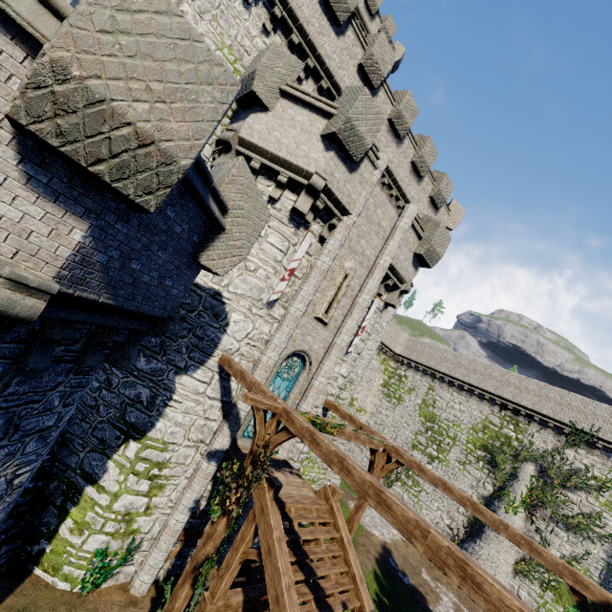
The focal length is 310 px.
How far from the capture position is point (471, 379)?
99.8 feet

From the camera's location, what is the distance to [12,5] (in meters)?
2.67

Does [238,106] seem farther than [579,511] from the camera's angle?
No

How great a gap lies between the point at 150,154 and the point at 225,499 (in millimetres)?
6942

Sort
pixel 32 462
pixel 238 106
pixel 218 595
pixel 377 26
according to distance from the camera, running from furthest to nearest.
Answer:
pixel 377 26
pixel 238 106
pixel 218 595
pixel 32 462

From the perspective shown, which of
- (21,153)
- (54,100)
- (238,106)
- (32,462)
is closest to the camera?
(54,100)

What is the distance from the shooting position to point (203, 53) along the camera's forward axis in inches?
126

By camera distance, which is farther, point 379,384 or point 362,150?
point 379,384

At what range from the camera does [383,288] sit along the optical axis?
1419 centimetres

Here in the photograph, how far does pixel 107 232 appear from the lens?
3.81 metres

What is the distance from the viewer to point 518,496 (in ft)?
79.8

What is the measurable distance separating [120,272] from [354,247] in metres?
9.55

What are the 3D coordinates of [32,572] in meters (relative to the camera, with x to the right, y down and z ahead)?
(-7.83, 7.61, 8.74)

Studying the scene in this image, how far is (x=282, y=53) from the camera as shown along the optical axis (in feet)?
33.6

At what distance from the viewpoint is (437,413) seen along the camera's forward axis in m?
31.4

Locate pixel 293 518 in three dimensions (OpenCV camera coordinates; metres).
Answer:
(-0.36, 5.90, 8.49)

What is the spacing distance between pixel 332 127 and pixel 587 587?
13643 millimetres

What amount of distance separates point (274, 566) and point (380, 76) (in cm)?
1911

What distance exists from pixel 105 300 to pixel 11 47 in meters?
2.78

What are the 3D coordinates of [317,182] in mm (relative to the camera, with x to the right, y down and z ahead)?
(391, -4050, 10008)

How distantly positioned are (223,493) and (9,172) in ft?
21.8

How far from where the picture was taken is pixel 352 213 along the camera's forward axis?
37.1 ft

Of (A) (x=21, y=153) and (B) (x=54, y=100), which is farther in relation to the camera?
(A) (x=21, y=153)
